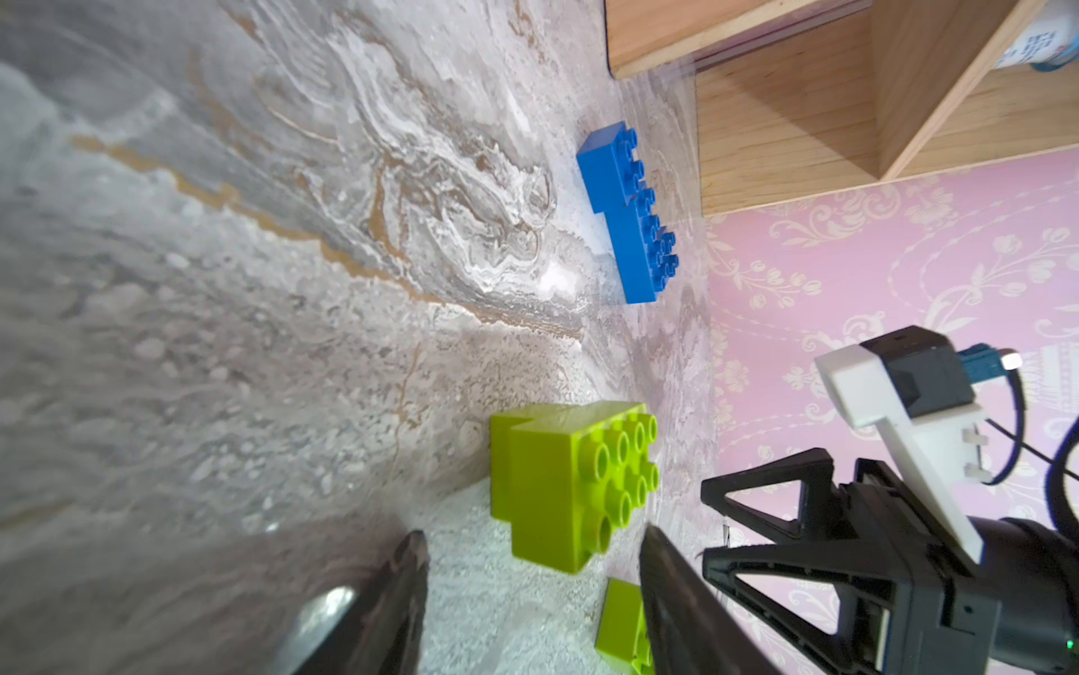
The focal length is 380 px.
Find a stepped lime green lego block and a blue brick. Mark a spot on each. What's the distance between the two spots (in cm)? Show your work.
Stepped lime green lego block: at (575, 474), depth ≈ 9.1 cm
Blue brick: at (612, 172), depth ≈ 19.2 cm
Gap across the image ≈ 11.1 cm
Depth gap = 19.2 − 9.1 = 10.1 cm
Straight-line distance = √(gap across the image² + depth gap²) = √(11.1² + 10.1²) = 15.0 cm
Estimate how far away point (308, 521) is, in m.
0.08
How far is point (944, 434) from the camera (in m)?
0.17
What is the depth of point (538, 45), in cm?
16.6
